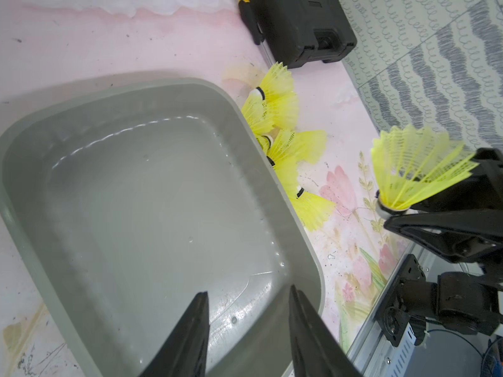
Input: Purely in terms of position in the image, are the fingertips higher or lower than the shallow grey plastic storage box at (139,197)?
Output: Lower
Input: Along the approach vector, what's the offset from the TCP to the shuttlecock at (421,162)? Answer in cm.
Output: Roughly 8.9 centimetres
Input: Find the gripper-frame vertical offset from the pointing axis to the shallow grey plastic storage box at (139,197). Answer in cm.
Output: 4.6 centimetres down
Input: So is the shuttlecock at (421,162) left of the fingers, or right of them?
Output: Right
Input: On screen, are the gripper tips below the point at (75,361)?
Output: No
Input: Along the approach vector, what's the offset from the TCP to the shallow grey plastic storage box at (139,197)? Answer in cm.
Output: Roughly 16.8 centimetres
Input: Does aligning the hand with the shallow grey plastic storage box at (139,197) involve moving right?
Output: No
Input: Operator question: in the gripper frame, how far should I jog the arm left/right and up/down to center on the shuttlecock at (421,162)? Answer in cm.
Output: 13.1 centimetres right; 2.9 centimetres up
